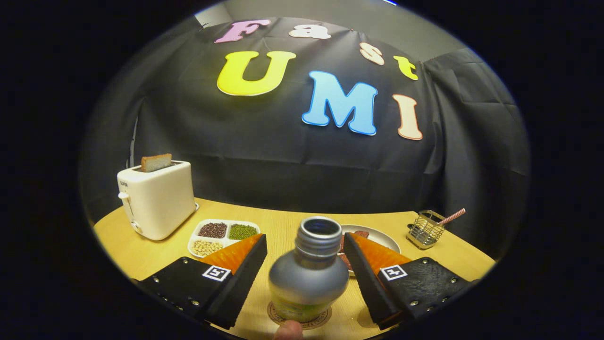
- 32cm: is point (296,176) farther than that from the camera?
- Yep
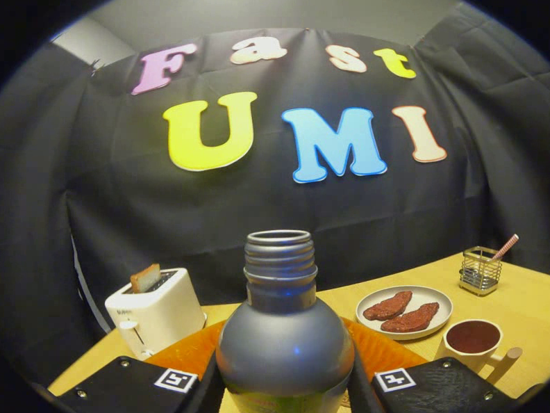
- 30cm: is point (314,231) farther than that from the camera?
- Yep
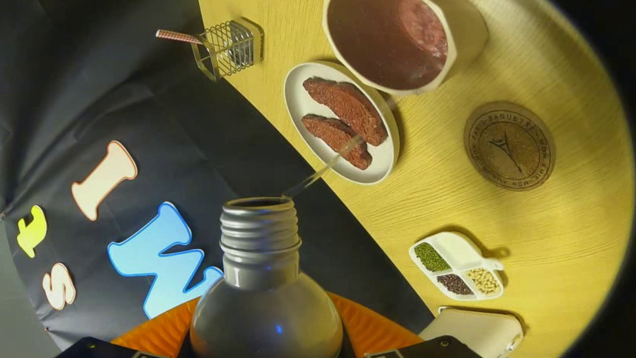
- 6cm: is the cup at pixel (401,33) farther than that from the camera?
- Yep
